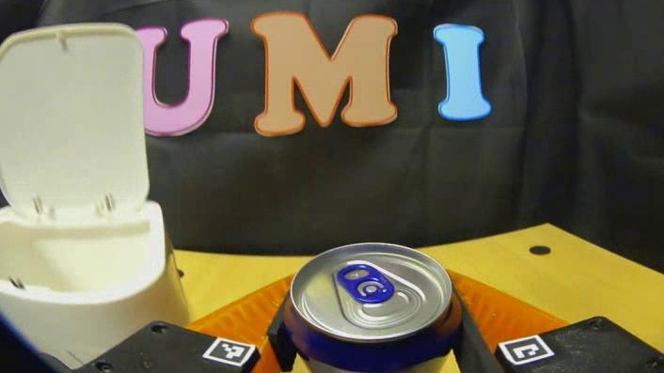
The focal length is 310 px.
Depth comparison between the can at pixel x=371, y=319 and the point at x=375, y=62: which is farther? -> The point at x=375, y=62.
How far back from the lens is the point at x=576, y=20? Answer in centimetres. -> 48.6 centimeters.
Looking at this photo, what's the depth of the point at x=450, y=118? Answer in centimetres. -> 69.5 centimeters.
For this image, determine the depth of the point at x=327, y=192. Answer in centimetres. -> 72.2 centimeters.
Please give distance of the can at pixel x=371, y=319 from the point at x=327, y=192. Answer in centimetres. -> 63.2 centimeters.
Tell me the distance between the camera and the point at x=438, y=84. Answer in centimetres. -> 66.4 centimeters.
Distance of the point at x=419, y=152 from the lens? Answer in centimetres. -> 71.8 centimeters.
